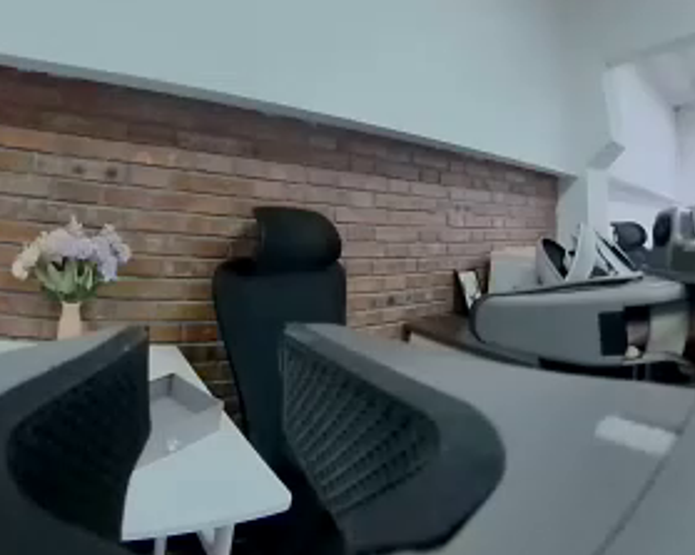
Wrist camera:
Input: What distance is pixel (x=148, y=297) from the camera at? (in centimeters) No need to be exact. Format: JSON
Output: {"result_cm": 91}
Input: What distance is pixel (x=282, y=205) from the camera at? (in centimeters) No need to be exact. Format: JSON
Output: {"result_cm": 112}
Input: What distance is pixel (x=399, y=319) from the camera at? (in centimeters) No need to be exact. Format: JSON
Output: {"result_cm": 153}
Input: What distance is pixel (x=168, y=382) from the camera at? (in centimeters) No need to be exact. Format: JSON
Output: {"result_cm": 69}
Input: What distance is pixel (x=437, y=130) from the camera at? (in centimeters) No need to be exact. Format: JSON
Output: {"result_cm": 132}
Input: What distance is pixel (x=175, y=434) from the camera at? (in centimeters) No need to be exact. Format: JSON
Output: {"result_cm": 55}
